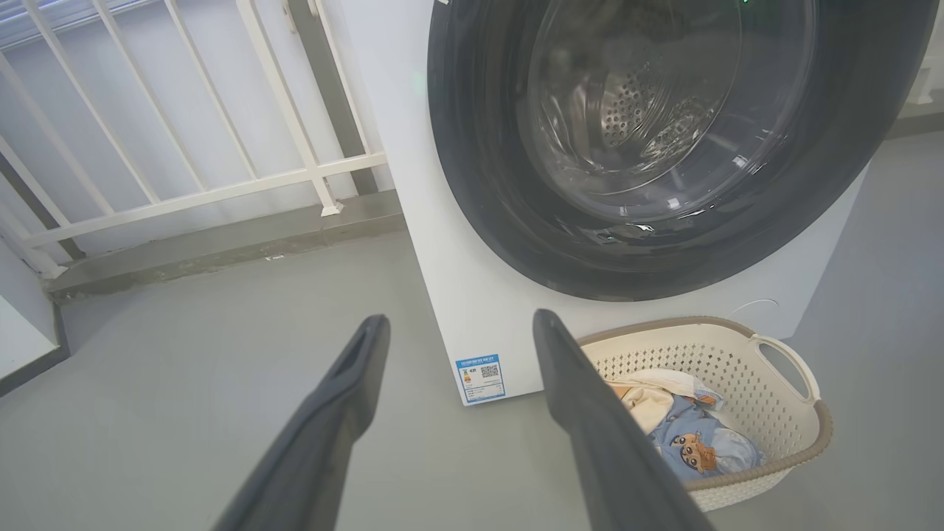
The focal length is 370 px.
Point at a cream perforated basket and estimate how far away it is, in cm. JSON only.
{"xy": [706, 347], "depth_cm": 51.4}
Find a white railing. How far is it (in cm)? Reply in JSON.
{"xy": [369, 161], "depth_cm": 107.0}
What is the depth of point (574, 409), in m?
0.076
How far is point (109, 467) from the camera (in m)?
0.591
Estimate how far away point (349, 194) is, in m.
1.168
